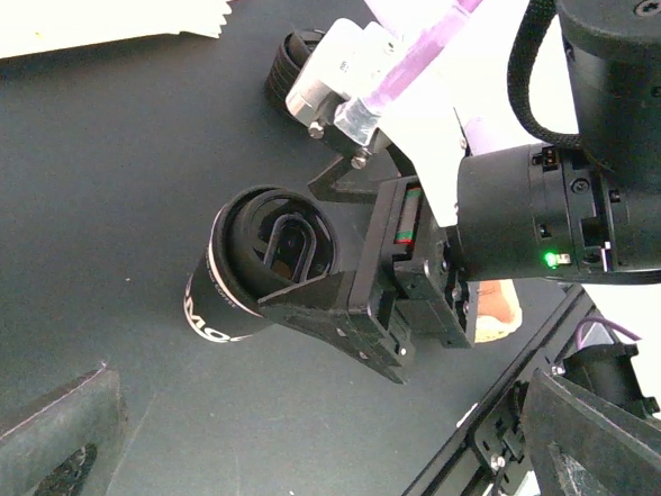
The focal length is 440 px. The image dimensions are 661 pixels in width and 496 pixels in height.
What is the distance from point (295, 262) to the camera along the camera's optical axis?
27.1 centimetres

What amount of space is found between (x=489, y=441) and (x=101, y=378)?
450 millimetres

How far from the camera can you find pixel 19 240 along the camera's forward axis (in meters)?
0.303

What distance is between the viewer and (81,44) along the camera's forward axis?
38.2 cm

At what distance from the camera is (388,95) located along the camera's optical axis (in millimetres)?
143

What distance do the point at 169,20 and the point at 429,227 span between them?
1.336 feet

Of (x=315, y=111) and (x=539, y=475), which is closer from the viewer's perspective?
(x=539, y=475)

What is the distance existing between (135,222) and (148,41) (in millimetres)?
218

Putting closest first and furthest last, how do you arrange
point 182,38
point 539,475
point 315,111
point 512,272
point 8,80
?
point 539,475 → point 315,111 → point 512,272 → point 8,80 → point 182,38

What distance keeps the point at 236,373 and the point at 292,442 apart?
0.230 feet

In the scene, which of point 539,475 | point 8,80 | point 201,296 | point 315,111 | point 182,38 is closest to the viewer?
point 539,475

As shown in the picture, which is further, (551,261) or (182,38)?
(182,38)

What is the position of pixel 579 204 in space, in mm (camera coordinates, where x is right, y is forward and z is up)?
(89, 158, 16)

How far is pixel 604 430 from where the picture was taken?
70mm

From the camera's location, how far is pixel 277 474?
33.0 cm

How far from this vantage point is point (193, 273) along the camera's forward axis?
13.03 inches

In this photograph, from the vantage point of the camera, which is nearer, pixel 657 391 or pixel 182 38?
pixel 657 391

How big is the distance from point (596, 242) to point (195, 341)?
0.918ft

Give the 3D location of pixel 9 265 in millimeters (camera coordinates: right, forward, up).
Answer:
(-218, 293, -12)

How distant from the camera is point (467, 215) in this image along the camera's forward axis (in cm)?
17.8

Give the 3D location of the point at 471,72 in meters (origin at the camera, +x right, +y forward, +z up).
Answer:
(0.233, 0.728, 0.290)

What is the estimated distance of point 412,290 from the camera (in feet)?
0.563

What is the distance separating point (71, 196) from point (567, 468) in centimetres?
36.3
